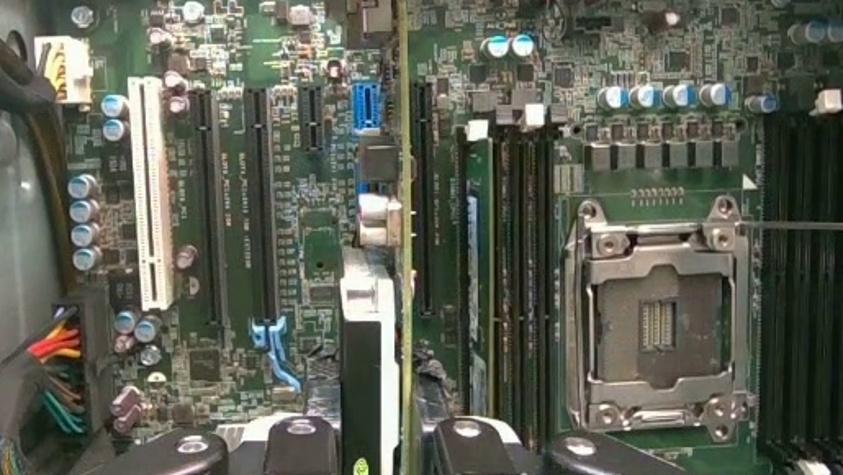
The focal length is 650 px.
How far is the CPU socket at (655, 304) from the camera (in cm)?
26.6
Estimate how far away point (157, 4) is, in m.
0.24
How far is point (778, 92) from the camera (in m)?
0.25
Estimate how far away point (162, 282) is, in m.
0.24
